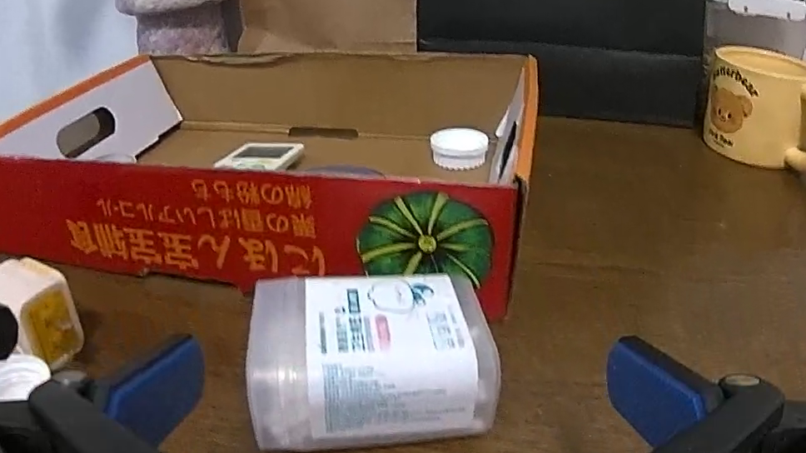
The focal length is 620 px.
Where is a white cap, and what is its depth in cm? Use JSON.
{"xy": [459, 146], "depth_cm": 43.1}
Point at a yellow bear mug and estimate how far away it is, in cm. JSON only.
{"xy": [769, 109], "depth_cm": 41.3}
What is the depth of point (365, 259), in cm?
27.3
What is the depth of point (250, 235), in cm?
28.1
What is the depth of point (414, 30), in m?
0.580
